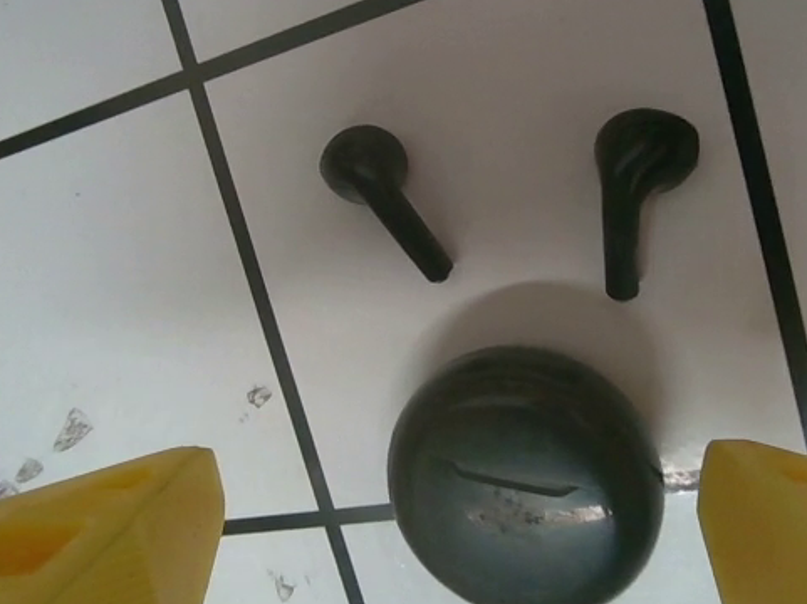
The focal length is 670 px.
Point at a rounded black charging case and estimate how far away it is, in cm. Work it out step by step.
Location: (524, 480)
Edge pixels: (388, 483), (661, 483)
Span in the image = 661 − 388 = 273 px
Real span ≈ 4.9 cm
Depth = focal length × real span ÷ span in the image = 670 × 4.9 ÷ 273 = 12.0 cm
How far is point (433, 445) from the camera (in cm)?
11.8
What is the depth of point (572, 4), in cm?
11.4
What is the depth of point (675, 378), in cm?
12.0
